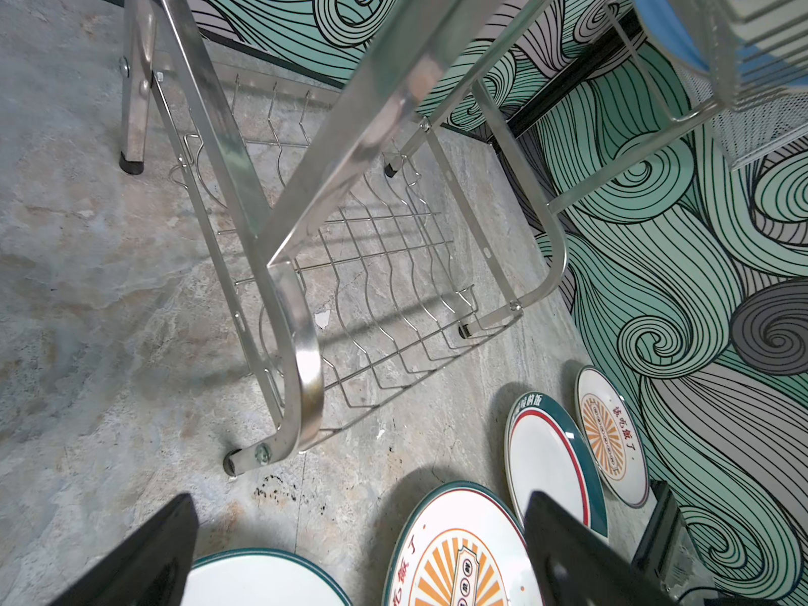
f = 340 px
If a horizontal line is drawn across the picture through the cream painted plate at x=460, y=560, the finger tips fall above it.
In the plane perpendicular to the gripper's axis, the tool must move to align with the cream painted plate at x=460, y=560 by 9.3 centimeters right and 24.1 centimeters down.
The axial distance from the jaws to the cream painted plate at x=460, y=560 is 11.9 centimeters.
